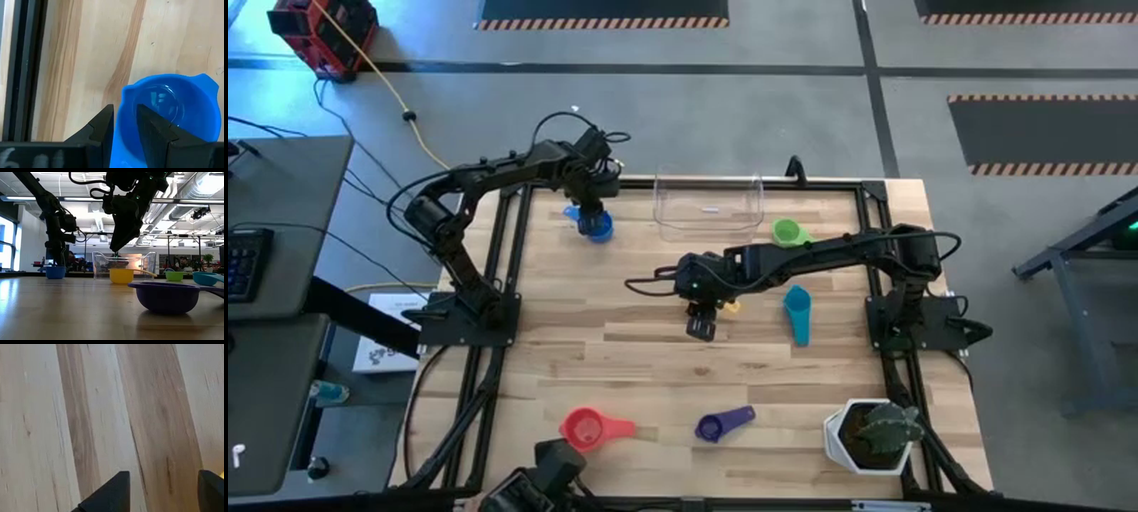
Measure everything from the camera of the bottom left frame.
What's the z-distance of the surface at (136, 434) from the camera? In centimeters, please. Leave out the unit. 19.8
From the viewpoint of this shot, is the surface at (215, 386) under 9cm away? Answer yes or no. no
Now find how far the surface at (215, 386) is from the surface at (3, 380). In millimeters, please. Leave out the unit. 159
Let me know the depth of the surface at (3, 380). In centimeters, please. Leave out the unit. 22.2
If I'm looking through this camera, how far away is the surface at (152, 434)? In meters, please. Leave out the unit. 0.196
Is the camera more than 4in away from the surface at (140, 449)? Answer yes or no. yes
